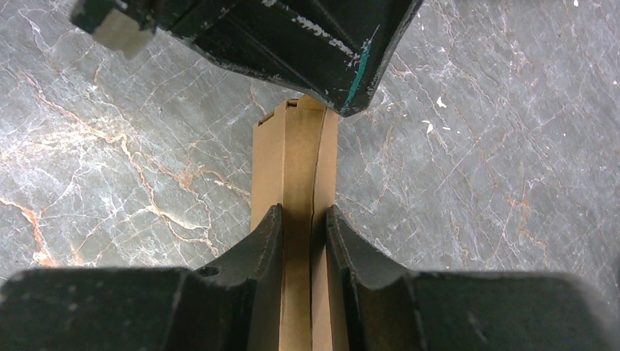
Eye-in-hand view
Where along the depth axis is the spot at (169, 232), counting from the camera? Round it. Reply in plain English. That's 21 cm.
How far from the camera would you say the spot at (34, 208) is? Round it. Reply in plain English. Estimated at 18 cm.
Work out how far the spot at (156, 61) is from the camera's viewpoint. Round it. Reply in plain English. 20 cm or so.
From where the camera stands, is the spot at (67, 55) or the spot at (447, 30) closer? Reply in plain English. Going with the spot at (67, 55).
